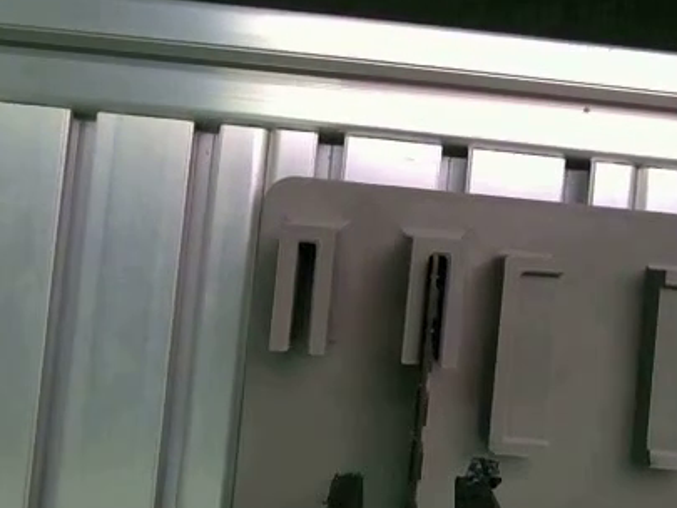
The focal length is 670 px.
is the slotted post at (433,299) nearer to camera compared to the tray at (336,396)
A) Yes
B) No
A) Yes

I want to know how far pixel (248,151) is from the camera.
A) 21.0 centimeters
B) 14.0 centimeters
A) 21.0 centimeters

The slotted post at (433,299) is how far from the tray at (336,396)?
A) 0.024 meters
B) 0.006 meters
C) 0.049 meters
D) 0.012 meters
C) 0.049 meters

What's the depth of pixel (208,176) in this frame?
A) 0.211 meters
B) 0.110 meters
A) 0.211 meters

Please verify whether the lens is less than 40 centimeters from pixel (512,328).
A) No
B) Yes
B) Yes

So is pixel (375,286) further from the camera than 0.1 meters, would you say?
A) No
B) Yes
B) Yes

